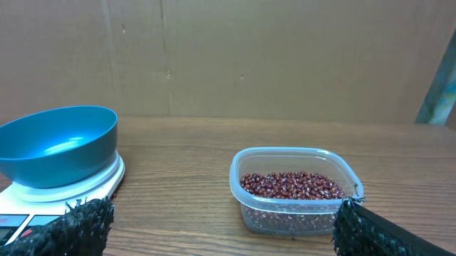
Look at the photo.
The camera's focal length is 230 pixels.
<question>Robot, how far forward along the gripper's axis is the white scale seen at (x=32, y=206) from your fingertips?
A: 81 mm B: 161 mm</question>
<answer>B</answer>
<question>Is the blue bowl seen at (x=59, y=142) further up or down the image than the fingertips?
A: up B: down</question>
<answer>A</answer>
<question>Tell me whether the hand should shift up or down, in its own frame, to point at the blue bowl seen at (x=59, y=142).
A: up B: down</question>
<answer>B</answer>
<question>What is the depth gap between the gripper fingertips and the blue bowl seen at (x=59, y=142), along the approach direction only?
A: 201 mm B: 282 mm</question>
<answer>B</answer>
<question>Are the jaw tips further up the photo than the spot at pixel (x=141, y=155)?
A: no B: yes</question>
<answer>A</answer>
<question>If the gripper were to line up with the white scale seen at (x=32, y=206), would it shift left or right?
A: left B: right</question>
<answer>A</answer>
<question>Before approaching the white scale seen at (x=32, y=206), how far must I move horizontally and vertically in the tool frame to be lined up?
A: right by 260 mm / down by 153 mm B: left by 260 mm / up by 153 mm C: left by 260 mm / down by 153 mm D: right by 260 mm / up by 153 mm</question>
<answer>C</answer>
